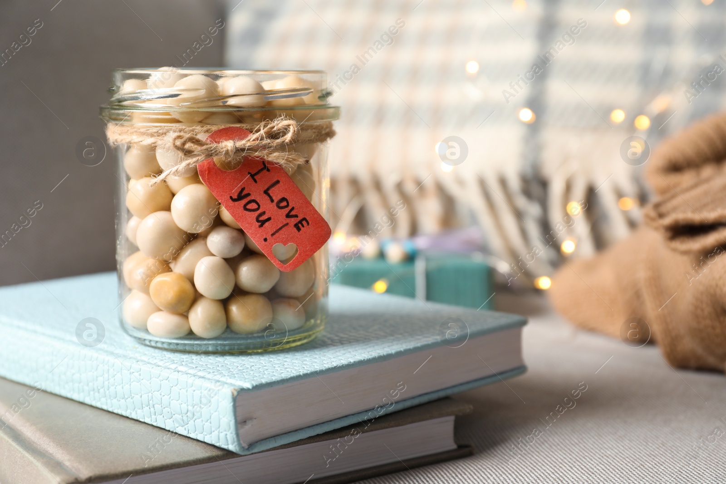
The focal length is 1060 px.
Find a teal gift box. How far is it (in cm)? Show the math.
Location: (422, 279)
Edges: (332, 270), (493, 284)
Size in pixels = sqrt((493 - 332)^2 + (284 - 270)^2) = 162 px
True size ≈ 9.7 cm
Depth = focal length * true size / size in pixels = 1060 * 9.7 / 162 = 63.5 cm
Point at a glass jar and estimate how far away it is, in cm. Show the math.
Location: (197, 228)
Edges: (210, 70), (218, 350)
Size in pixels = sqrt((218 - 210)^2 + (350 - 70)^2) = 280 px
True size ≈ 10.7 cm
Depth = focal length * true size / size in pixels = 1060 * 10.7 / 280 = 40.5 cm
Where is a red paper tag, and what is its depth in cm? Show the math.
Location: (265, 204)
Edges: (207, 140), (314, 251)
Size in pixels = sqrt((314 - 207)^2 + (251 - 140)^2) = 154 px
True size ≈ 5.8 cm
Depth = focal length * true size / size in pixels = 1060 * 5.8 / 154 = 39.9 cm
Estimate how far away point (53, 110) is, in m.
0.63
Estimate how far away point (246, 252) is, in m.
0.41
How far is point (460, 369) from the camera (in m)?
0.44
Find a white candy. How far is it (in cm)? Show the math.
Location: (160, 236)
Edges: (140, 223), (181, 249)
Size in pixels = sqrt((181 - 140)^2 + (249 - 223)^2) = 49 px
True size ≈ 1.8 cm
Depth = focal length * true size / size in pixels = 1060 * 1.8 / 49 = 38.9 cm
